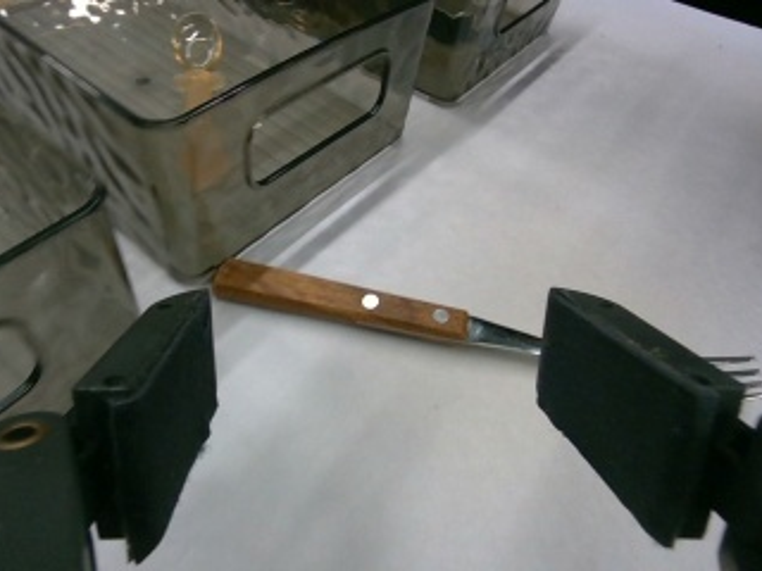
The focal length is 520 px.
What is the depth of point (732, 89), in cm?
35.2
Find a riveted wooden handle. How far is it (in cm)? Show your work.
Position in the image: (253, 284)
Edge pixels: (216, 276), (466, 326)
Size in the image = √((466 − 216)² + (326 − 276)²) = 255 px
Real size ≈ 9.6 cm
Distance = focal length × real size ÷ size in the image = 520 × 9.6 ÷ 255 = 19.6 cm
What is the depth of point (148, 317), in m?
0.087
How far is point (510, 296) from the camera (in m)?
0.220
